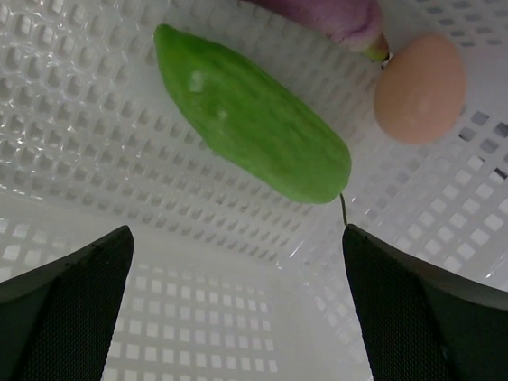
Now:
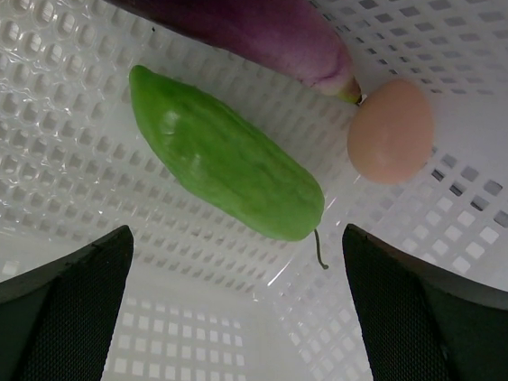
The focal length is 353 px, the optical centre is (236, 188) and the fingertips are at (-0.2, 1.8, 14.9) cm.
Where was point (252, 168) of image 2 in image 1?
[282, 127]
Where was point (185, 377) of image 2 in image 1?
[214, 341]
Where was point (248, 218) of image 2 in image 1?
[276, 179]
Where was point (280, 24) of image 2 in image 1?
out of view
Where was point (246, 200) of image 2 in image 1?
[276, 160]
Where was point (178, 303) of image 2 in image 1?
[203, 272]
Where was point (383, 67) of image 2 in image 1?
[414, 19]
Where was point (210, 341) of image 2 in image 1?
[236, 308]
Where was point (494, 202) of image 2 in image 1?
out of view
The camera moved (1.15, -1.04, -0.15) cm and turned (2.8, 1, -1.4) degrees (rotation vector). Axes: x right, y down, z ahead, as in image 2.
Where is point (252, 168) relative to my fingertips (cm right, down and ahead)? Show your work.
In image 1: (282, 127)
Lens distortion: small
Corrected for the turn = (282, 127) rotated by (-2.8, -1, 1.4) degrees = (277, 146)
Parallax in x = 277 - 252 = 25 px
Pixels from centre = 277 - 236 = 41 px
Depth = (focal length * move right - pixels from centre * move ahead) / parallax = (353 * 1.15 - 41 * (-0.15)) / 25 = (405.95 - (-6.15)) / 25 = 412.1 / 25 = 16.5 cm
Right of the camera = (x - centre x) * depth / focal length = (252 - 236) * 16.5 / 353 = 0.7 cm
Down from the camera = (y - centre y) * depth / focal length = (168 - 188) * 16.5 / 353 = -0.9 cm
Offset = (right, down, depth) - fingertips = (0.7, -0.9, 16.5) - (-0.2, 1.8, 14.9) = (0.9, -2.7, 1.6) cm
Is that point where the fingertips would close? no
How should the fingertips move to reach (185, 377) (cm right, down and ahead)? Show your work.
In image 1: (214, 341)
Lens distortion: small
Corrected for the turn = (214, 341) rotated by (-2.8, -1, 1.4) degrees = (203, 361)
Parallax in x = 203 - 185 = 18 px
Pixels from centre = 203 - 236 = -33 px
Depth = (focal length * move right - pixels from centre * move ahead) / parallax = (353 * 1.15 - (-33) * (-0.15)) / 18 = (405.95 - 4.95) / 18 = 401 / 18 = 22.3 cm
Right of the camera ≈ -3.3 cm
Down from the camera ≈ 12.1 cm
Offset = (right, down, depth) - fingertips = (-3.3, 12.1, 22.3) - (-0.2, 1.8, 14.9) = (-3.1, 10.3, 7.4) cm
Is that point where the fingertips would close? no
